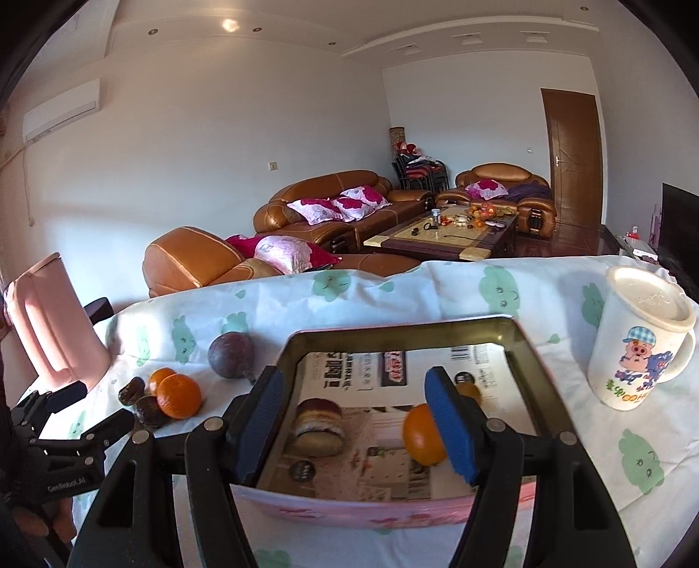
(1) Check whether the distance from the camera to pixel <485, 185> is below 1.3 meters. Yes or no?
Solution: No.
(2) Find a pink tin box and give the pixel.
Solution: <393, 509>
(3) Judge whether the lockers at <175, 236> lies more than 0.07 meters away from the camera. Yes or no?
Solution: Not in view.
